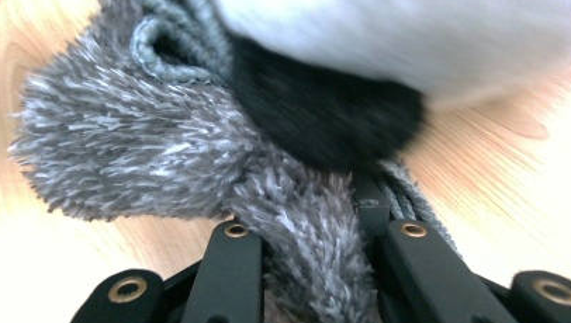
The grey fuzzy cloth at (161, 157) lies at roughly 3.2 inches from the camera.
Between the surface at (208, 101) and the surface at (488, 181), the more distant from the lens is the surface at (488, 181).
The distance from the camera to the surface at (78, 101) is 3.2 inches.
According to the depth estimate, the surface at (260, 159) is 3.1 inches from the camera.
